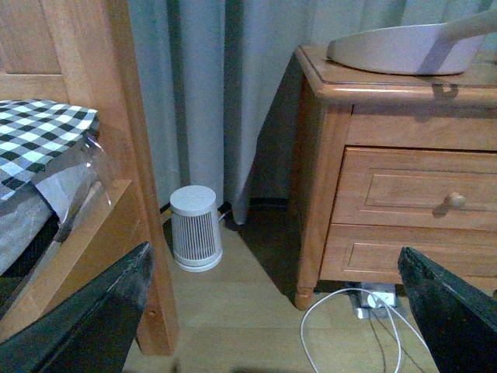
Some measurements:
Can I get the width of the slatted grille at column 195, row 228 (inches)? 4.1
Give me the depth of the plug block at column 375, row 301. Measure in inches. 28.6
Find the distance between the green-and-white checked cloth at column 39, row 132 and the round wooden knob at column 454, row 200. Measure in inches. 22.7
